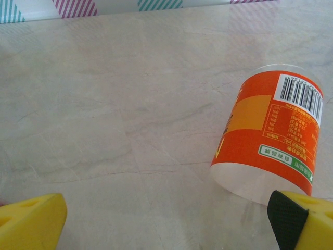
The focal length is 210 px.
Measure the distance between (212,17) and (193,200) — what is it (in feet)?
0.992

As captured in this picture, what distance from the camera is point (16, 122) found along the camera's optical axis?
9.55 inches

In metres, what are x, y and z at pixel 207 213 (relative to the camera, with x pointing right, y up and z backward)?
(0.032, -0.064, -0.150)

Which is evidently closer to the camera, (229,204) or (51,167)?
(229,204)

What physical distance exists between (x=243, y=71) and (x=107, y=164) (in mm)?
184

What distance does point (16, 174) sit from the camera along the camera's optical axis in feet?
0.640

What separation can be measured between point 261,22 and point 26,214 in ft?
1.172

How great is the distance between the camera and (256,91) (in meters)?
0.137

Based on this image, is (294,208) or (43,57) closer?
(294,208)

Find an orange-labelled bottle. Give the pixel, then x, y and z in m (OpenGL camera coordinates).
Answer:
(268, 133), at (0.059, -0.004, -0.115)

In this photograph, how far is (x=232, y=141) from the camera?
0.125 m

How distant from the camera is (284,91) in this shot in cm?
12.8

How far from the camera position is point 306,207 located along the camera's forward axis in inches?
2.84

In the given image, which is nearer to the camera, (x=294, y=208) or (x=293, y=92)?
(x=294, y=208)

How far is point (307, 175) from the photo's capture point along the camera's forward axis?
0.108 m

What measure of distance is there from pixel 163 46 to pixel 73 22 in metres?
0.225

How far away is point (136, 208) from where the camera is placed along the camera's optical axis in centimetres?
15.9

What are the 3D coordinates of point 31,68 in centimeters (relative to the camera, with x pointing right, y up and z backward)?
(-20.7, 9.0, -31.7)
